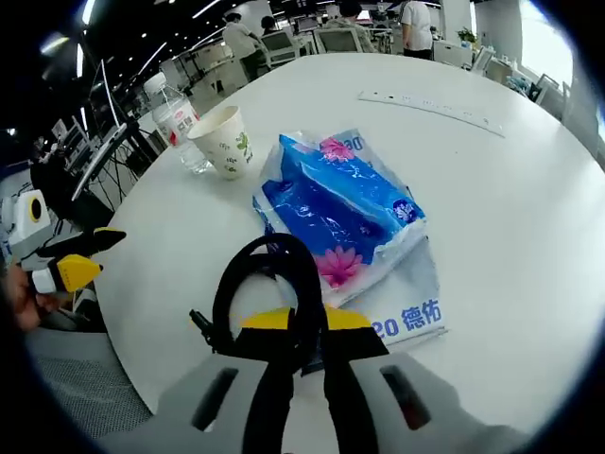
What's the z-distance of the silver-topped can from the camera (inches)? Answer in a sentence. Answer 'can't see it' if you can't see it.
can't see it
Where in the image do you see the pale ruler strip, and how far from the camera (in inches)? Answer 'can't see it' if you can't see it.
(429, 104), 10.5 inches
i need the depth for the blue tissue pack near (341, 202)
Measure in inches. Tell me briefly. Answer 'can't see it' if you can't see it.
4.9 inches or so.
